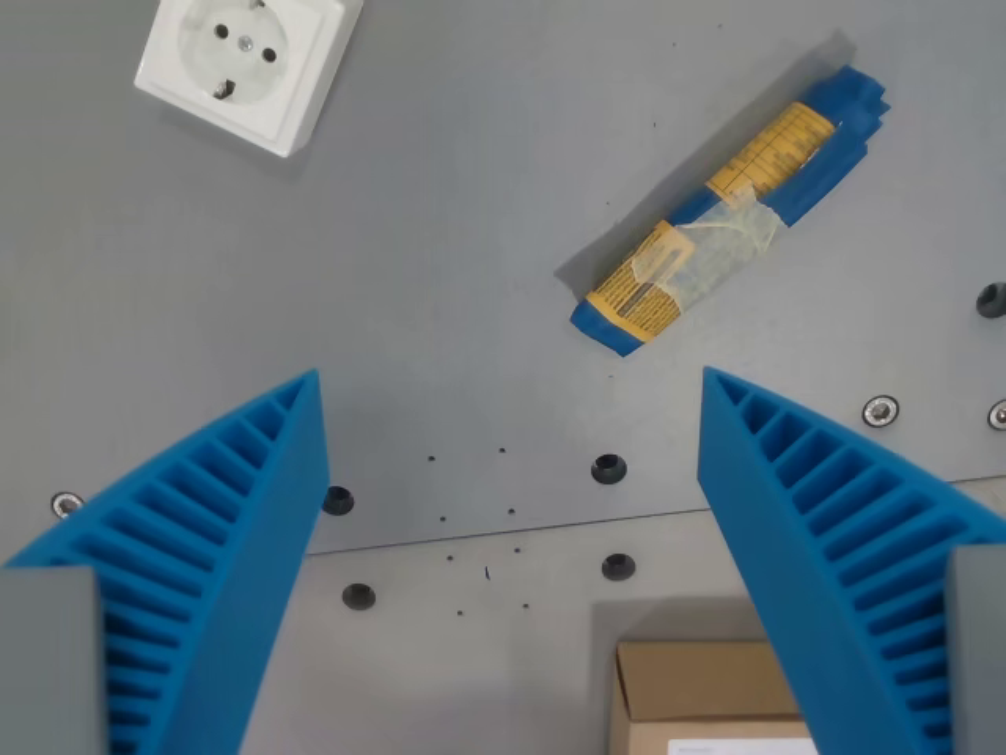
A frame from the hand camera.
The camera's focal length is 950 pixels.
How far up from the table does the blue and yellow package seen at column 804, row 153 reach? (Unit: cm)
6.6 centimeters

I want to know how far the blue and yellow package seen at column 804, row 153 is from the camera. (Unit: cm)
35.0 centimeters

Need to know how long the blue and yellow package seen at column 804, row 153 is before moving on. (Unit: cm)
14.7 centimeters

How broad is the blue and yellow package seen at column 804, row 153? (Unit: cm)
3.5 centimeters

